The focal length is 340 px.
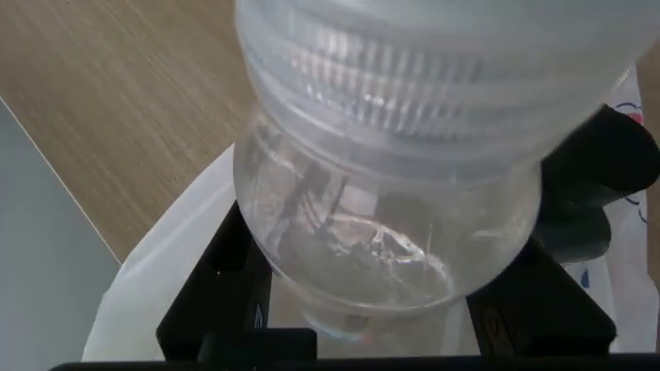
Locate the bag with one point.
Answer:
(169, 283)

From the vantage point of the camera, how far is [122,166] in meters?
0.21

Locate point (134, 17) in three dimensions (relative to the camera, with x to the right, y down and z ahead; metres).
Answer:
(-0.153, -0.129, 0.260)

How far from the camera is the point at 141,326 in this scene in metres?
0.15

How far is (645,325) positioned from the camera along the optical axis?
178 millimetres

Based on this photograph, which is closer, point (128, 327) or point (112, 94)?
point (128, 327)

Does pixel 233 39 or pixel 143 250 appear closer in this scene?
pixel 143 250

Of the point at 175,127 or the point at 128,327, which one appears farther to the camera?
the point at 175,127

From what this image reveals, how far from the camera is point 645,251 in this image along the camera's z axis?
19.3cm

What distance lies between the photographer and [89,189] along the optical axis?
0.20 meters

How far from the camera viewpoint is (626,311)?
0.592 feet

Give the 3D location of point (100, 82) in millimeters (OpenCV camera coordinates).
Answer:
(-163, -70, 236)

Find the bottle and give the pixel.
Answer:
(401, 155)

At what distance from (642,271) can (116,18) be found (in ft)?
1.29

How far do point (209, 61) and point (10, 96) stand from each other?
0.14 meters

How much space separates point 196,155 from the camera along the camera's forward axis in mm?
215

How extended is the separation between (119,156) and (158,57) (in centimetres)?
8.2

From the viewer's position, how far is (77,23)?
0.842ft
